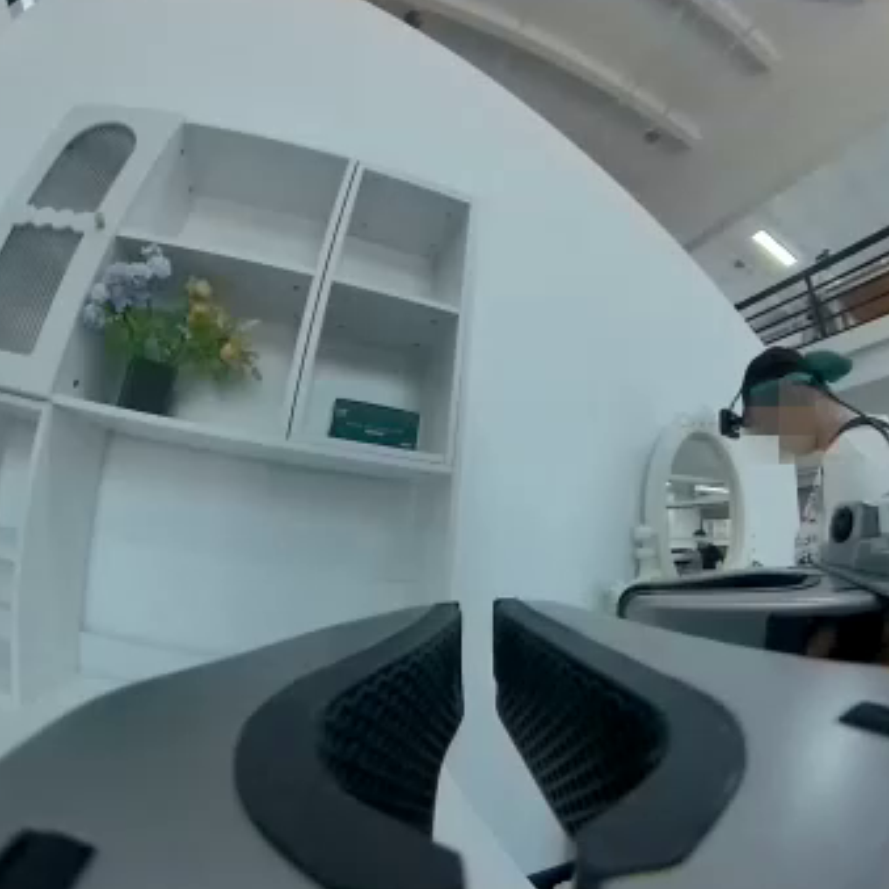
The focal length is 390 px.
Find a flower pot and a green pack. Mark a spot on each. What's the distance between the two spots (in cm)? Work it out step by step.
Flower pot: pixel (161, 342), depth ≈ 62.4 cm
Green pack: pixel (376, 426), depth ≈ 70.0 cm
Difference across the image ≈ 43.3 cm
Depth difference = 70.0 - 62.4 = 7.6 cm
Straight-line distance = sqrt(difference across the image^2 + depth difference^2) = sqrt(43.3^2 + 7.6^2) = 44.0 cm
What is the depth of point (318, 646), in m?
0.081
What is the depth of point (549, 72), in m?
3.562
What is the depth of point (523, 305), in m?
1.174
